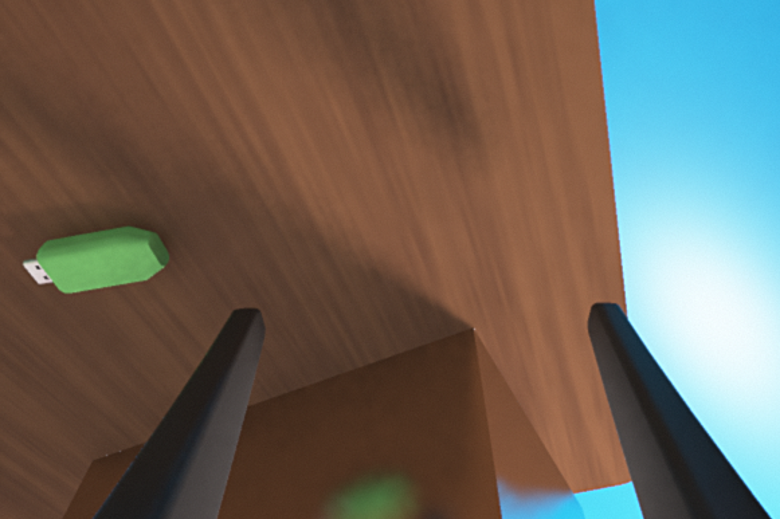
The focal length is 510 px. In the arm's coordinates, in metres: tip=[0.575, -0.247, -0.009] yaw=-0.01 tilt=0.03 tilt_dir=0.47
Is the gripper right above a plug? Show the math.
Plug: pixel (98, 259)
Going straight down, the gripper lands at: (423, 248)
Offset right in the picture: about -0.082 m
Offset up in the picture: about 0.007 m (measured in the arm's xy plane; from this camera angle, the point appears below the landing spot)
Picture right, in the arm's axes = (cos(yaw), sin(yaw)) = (cos(-0.01), sin(-0.01)) = (1.000, -0.010)
Picture up, in the arm's axes = (-sin(yaw), cos(yaw)) = (0.010, 1.000)
Move = offset right * picture right + offset up * picture up = -0.082 * (1.000, -0.010) + 0.007 * (0.010, 1.000) = (-0.082, 0.008) m
New position = tip + move = (0.575, -0.247) + (-0.082, 0.008) = (0.493, -0.239) m
Length of the move = sqrt((-0.082)^2 + 0.008^2) = 0.082 m
Lined up (within 0.02 m)? 0.082 >= 0.02, so no
